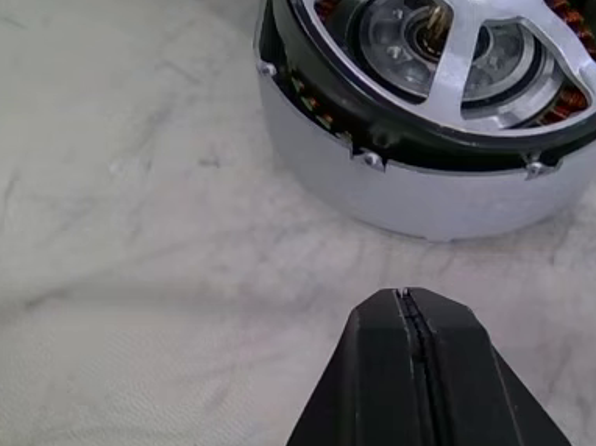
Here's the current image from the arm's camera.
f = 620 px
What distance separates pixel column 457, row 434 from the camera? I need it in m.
Approximately 0.061 m.
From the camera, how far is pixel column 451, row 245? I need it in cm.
Approximately 15.5 cm.
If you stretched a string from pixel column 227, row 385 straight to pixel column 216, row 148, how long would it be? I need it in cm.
Approximately 6.7 cm.
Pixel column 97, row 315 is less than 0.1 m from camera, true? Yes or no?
No.
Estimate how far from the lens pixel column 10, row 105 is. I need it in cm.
Approximately 18.4 cm.
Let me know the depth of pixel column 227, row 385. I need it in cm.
Approximately 13.7 cm.
